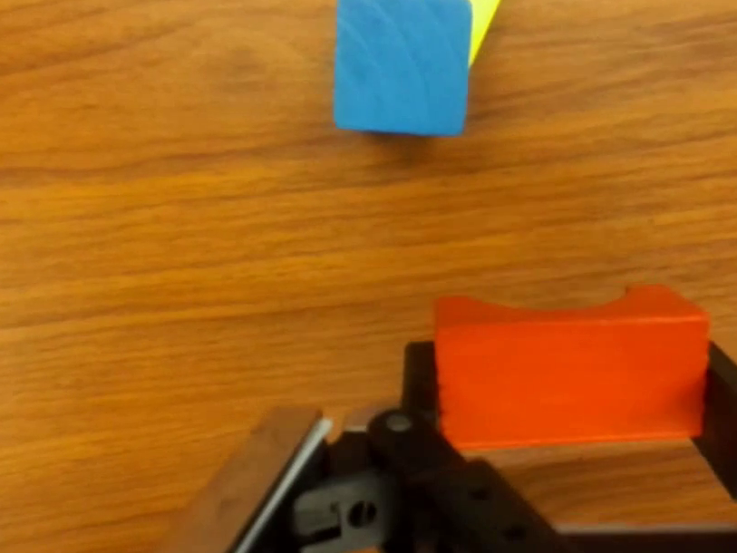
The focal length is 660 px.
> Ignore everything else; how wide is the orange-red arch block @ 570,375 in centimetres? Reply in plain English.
The breadth of the orange-red arch block @ 570,375 is about 3.0 centimeters.
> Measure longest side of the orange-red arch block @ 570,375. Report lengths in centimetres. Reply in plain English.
The object referred to as the orange-red arch block @ 570,375 is roughly 5.9 centimeters long.
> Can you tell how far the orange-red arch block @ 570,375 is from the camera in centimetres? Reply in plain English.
The camera sees the orange-red arch block @ 570,375 at a depth of 14.5 centimeters.
